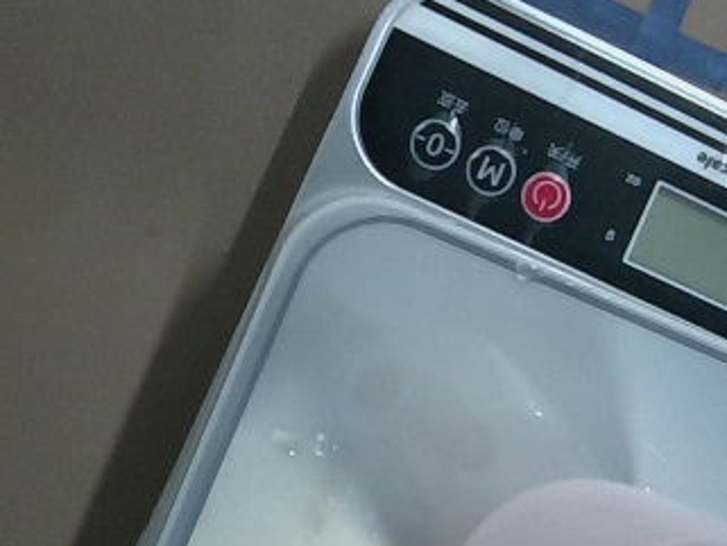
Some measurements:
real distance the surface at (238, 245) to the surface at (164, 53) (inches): 2.0
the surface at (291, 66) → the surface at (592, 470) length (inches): 4.7
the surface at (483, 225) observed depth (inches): 9.7
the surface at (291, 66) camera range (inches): 10.1
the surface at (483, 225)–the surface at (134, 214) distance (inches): 3.3
